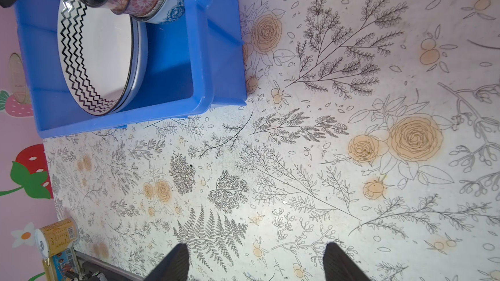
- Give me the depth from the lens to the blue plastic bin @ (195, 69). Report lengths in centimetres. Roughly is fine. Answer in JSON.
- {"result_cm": 15}
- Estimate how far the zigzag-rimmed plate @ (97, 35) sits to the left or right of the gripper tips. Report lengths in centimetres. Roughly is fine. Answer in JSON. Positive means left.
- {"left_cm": 27}
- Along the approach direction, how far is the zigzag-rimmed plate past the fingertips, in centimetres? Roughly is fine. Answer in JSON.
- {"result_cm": 32}
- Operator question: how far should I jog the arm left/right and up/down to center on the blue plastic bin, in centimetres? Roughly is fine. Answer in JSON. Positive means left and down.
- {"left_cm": 5, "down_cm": -7}
